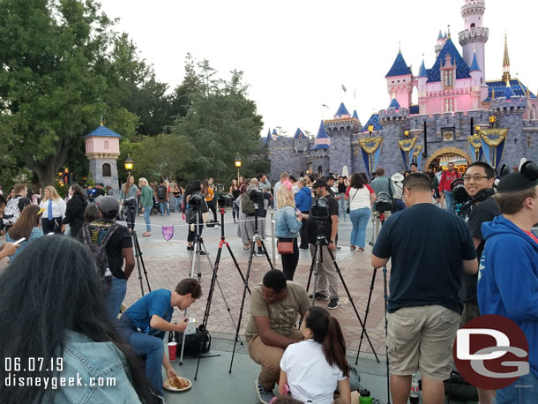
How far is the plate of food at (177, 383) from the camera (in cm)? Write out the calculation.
Edges: (163, 384), (192, 384)
Physical size: about 28.7 cm
Size in the image = 192 - 163 = 29 px
Focal length: about 400 px
Distance = focal length * physical size / size in the image = 400 * 28.7 / 29 = 395.9 cm
